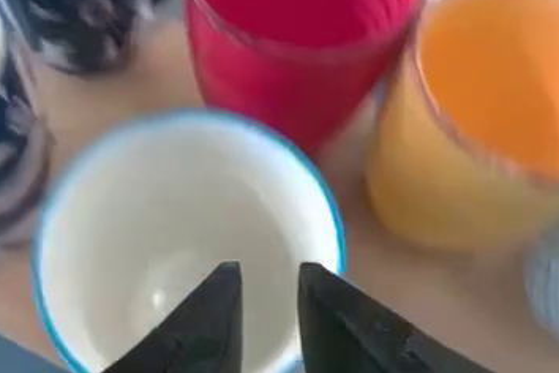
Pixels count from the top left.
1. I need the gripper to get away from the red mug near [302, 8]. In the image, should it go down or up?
down
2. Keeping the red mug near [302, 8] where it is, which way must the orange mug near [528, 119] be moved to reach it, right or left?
left
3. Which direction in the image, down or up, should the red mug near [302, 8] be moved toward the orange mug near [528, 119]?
down
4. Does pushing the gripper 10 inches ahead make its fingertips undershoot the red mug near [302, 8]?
no
